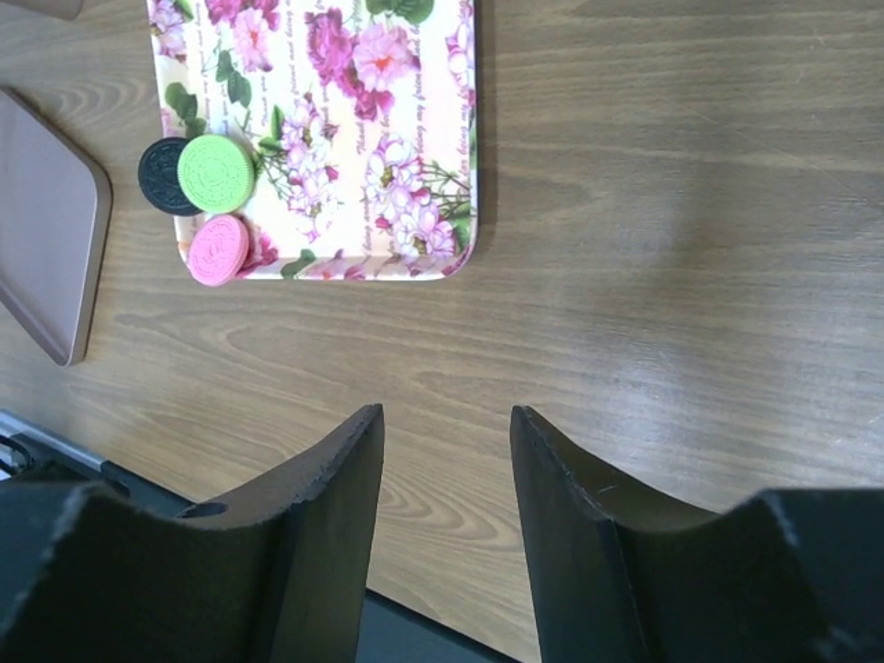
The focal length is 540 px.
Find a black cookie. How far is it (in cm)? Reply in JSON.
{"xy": [158, 169], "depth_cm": 32.0}
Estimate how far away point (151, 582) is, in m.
0.043
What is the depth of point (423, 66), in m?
0.249
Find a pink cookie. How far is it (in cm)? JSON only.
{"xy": [218, 249], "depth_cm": 32.1}
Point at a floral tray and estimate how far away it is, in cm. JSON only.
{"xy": [348, 97], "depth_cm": 27.1}
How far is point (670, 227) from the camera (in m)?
0.212
